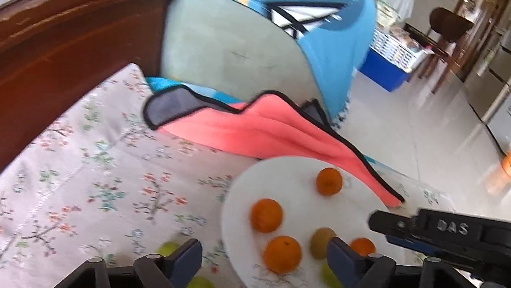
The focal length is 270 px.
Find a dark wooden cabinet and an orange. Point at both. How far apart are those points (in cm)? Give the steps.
Dark wooden cabinet: pixel (60, 49), depth ~ 19.8 cm
Orange: pixel (282, 254), depth ~ 22.0 cm
Gap in the image plane ~ 30.8 cm
Depth gap = 22.0 - 19.8 = 2.2 cm
Distance = sqrt(gap in the image plane**2 + depth gap**2) = sqrt(30.8**2 + 2.2**2) = 30.9 cm
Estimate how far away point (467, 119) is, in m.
2.041
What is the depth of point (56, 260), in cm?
17.6
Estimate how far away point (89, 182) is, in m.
0.240
